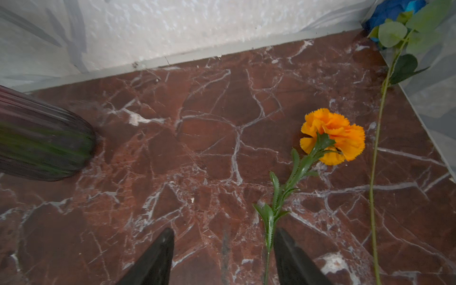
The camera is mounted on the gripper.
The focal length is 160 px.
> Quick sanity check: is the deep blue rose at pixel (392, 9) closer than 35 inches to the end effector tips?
Yes.
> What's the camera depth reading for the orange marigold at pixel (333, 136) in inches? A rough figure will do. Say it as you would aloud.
Eight inches.
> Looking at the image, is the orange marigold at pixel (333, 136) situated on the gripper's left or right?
Right.
